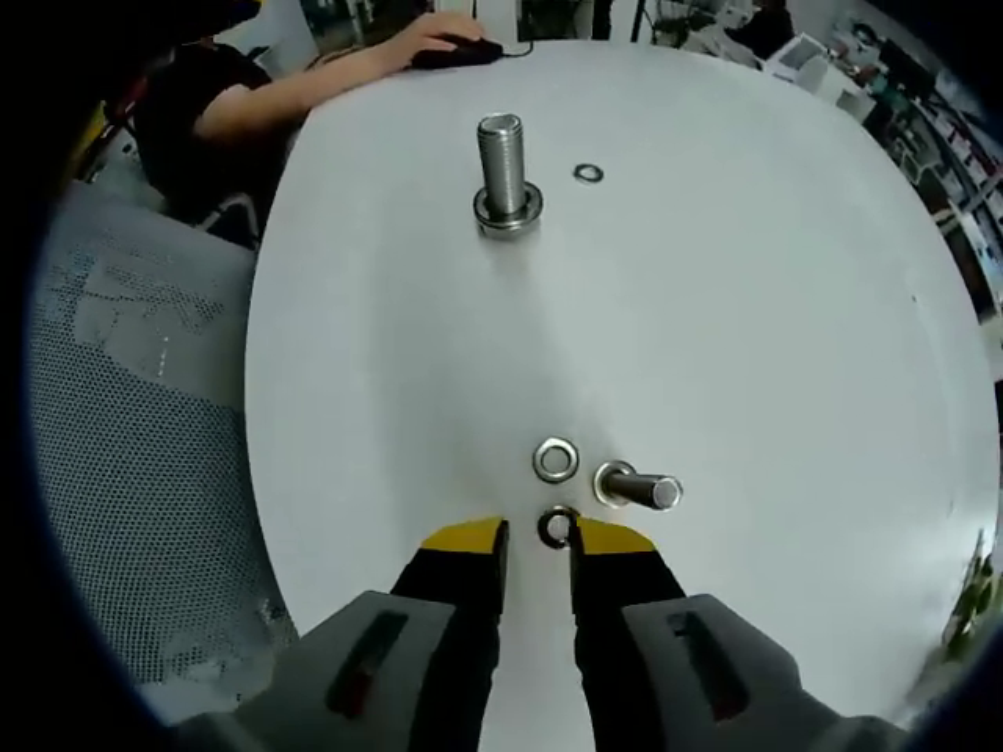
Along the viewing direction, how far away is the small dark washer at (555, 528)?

12.9 centimetres, roughly.

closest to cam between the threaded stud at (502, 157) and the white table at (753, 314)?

Should be the threaded stud.

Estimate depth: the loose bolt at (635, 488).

It's roughly 9.0 centimetres from the lens.

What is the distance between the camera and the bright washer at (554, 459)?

I'd say 13.7 centimetres.

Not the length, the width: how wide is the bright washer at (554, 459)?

Approximately 2.0 centimetres.

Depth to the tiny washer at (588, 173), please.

18.4 centimetres or so.

